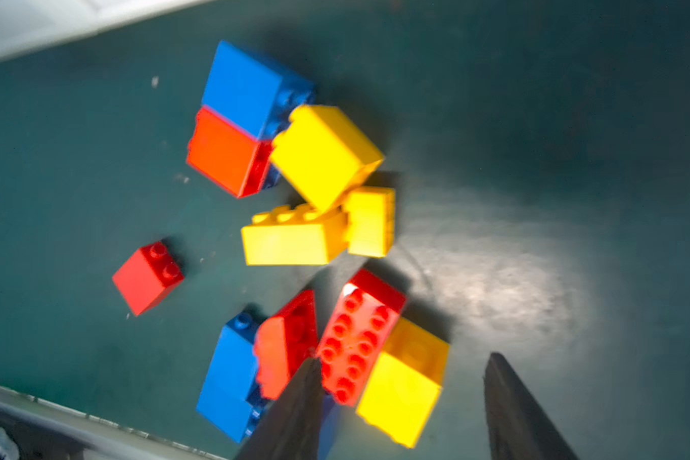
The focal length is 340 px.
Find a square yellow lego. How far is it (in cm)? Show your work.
Pixel: (324, 155)
Opposite edges: (290, 182), (352, 123)
Apparent span = sqrt((352 - 290)^2 + (182 - 123)^2) = 86 px
Real span: about 4.1 cm
Distance = focal length * real span / apparent span = 340 * 4.1 / 86 = 16.2 cm
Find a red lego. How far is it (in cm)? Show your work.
Pixel: (149, 275)
Opposite edges: (121, 293), (173, 260)
Apparent span = sqrt((173 - 121)^2 + (293 - 260)^2) = 62 px
Real span: about 4.2 cm
Distance = focal length * real span / apparent span = 340 * 4.2 / 62 = 23.0 cm
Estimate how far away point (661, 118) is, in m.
0.147
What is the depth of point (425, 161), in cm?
17.9
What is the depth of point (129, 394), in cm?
27.4
